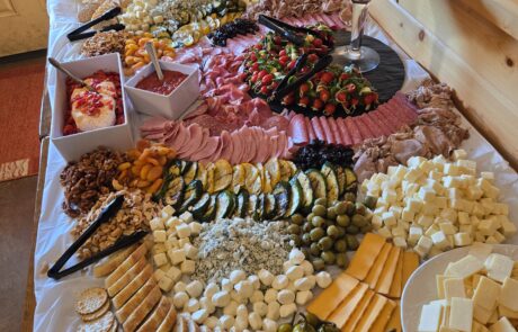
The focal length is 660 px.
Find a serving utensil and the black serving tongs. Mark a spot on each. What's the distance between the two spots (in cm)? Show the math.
Serving utensil: at (70, 73), depth ≈ 149.6 cm
Black serving tongs: at (87, 235), depth ≈ 117.9 cm
Difference across the image ≈ 35.3 cm
Depth difference = 149.6 − 117.9 = 31.7 cm
Straight-line distance = √(difference across the image² + depth difference²) = √(35.3² + 31.7²) = 47.4 cm
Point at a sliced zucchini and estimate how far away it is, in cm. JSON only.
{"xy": [330, 182], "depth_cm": 125.6}
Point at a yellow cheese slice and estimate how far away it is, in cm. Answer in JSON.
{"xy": [365, 256], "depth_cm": 114.2}
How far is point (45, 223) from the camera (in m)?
1.249
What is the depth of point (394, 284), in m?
1.110
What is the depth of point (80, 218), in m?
1.242
